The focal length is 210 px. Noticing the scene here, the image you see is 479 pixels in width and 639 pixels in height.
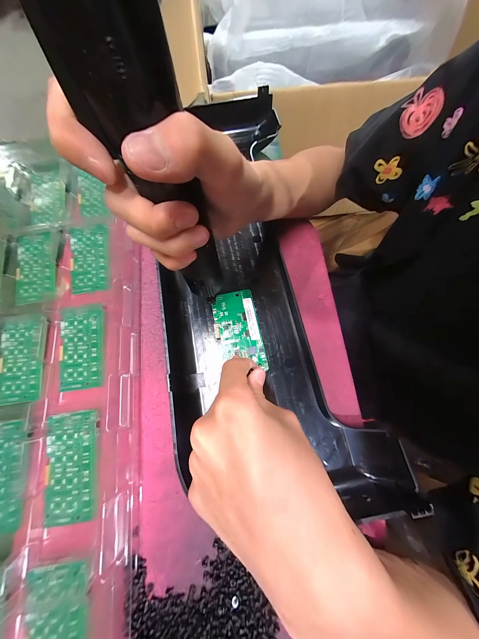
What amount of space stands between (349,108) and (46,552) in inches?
26.91

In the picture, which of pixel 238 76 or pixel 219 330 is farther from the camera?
pixel 238 76

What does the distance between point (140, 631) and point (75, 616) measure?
5.3 cm

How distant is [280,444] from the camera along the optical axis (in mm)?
114

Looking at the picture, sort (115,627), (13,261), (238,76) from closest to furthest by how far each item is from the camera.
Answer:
(115,627), (13,261), (238,76)

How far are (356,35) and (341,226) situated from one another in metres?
0.410

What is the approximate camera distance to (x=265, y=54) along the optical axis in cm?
50.5

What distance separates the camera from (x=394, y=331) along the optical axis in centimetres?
32.2

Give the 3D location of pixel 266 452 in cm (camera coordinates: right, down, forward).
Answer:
(1.4, 6.9, 11.0)

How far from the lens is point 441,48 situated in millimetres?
443

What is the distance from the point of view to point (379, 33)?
19.42 inches

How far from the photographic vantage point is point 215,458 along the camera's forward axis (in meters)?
0.115

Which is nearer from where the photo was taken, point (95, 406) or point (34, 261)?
point (95, 406)

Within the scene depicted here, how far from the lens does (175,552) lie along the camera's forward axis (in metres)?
0.184

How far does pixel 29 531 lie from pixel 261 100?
0.556m

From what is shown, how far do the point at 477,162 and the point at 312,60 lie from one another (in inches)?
23.16

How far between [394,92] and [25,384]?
2.178 feet

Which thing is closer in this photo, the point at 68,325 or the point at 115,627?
the point at 115,627

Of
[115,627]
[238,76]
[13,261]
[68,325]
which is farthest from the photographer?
[238,76]

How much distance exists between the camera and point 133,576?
0.177 metres

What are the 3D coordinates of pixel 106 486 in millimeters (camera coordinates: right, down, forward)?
(-124, 155, 198)

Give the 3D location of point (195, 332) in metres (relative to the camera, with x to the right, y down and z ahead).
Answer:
(-0.050, 0.015, 0.241)

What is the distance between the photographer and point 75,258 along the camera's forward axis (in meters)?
0.269
